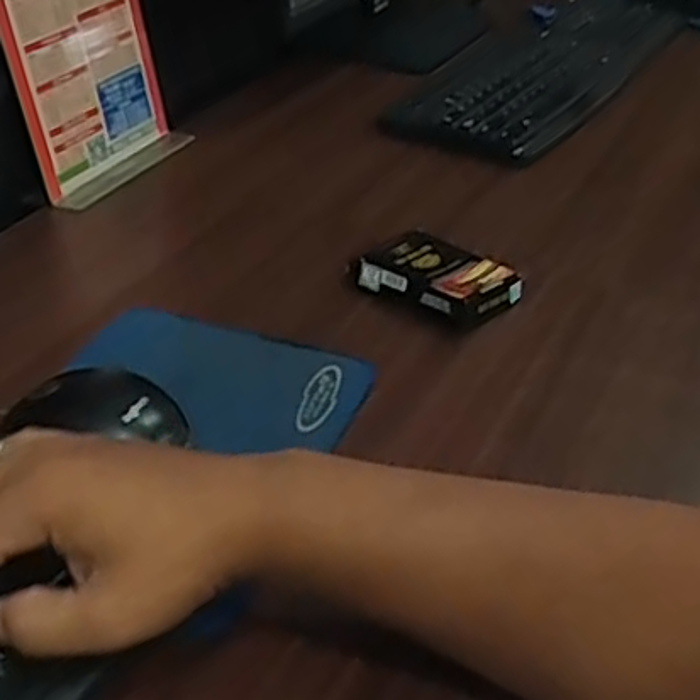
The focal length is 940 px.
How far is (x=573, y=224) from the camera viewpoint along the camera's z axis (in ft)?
2.297

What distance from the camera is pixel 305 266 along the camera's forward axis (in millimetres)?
693

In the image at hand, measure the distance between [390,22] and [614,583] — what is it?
81.3cm

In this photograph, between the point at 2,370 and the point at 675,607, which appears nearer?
the point at 675,607

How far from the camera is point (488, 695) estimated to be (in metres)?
0.390

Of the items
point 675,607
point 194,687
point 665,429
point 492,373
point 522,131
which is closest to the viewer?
point 675,607

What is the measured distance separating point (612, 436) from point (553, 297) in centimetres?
13.5

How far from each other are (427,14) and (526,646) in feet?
2.815

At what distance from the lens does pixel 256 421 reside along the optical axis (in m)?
0.537

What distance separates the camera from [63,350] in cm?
63.3

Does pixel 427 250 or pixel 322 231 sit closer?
pixel 427 250

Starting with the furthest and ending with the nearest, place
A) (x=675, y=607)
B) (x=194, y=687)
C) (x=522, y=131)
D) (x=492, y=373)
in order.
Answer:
(x=522, y=131), (x=492, y=373), (x=194, y=687), (x=675, y=607)

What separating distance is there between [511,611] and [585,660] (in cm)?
3.1

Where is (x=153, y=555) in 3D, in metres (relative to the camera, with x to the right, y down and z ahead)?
(-0.074, 0.077, 0.358)

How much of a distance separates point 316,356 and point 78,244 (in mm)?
280

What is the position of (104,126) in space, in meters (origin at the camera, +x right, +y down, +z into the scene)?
(-0.202, -0.184, 0.774)

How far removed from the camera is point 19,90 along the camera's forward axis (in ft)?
2.290

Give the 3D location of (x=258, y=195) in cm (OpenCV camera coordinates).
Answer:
(-7.5, -12.7, 77.4)

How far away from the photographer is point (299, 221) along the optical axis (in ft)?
2.415

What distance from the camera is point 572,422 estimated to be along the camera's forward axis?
0.541 m

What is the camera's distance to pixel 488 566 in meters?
0.358

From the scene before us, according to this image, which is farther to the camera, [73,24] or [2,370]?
[73,24]

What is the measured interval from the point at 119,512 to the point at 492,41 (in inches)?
30.90
